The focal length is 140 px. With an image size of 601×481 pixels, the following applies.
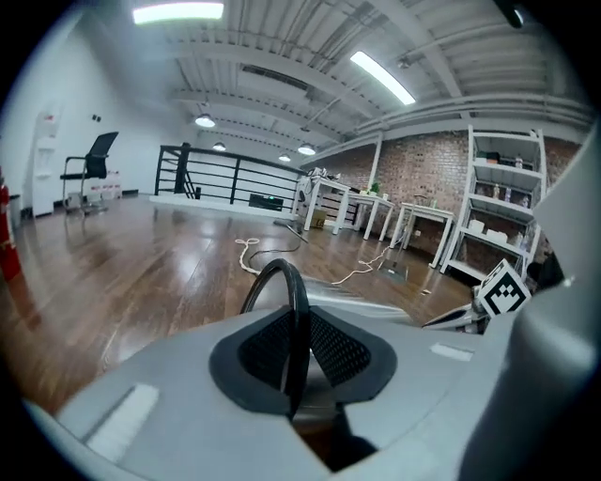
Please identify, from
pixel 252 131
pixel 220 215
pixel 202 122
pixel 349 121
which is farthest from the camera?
pixel 252 131

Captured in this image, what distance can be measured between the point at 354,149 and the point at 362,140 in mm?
414

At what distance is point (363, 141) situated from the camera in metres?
3.311

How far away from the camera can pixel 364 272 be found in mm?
944

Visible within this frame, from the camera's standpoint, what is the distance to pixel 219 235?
1.069 meters

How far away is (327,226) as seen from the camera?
8.873 ft

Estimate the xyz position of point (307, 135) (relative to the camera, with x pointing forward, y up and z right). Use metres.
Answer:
(4.683, 3.818, 0.314)

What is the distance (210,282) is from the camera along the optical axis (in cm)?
52.3

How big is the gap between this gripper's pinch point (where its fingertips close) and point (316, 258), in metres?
0.940

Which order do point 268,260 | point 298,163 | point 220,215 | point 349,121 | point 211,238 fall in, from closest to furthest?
point 268,260
point 211,238
point 220,215
point 349,121
point 298,163

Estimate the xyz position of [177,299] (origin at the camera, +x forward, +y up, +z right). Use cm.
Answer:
(37.9, -21.9, -42.2)

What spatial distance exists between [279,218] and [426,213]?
7.747 feet

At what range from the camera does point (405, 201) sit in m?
2.320

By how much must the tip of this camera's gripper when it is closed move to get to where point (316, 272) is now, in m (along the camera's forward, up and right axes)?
(0.714, -0.164, 0.097)

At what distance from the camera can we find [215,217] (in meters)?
1.605

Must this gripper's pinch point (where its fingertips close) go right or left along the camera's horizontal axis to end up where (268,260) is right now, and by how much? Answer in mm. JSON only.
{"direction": "left", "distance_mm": 197}

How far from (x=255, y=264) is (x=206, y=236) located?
54.6 centimetres

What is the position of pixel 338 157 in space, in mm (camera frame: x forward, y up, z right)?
(4379, 2714, 1342)

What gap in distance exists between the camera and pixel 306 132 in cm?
446.7

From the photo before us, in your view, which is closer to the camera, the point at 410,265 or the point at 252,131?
the point at 410,265

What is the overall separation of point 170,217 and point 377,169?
3.935 metres

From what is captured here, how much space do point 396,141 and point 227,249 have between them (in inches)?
147.84

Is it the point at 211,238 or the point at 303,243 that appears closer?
the point at 211,238

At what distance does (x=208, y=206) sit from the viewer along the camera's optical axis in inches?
83.83

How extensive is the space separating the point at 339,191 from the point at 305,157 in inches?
219.25

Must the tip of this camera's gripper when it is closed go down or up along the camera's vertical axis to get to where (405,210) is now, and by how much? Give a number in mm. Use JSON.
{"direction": "up", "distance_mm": 473}
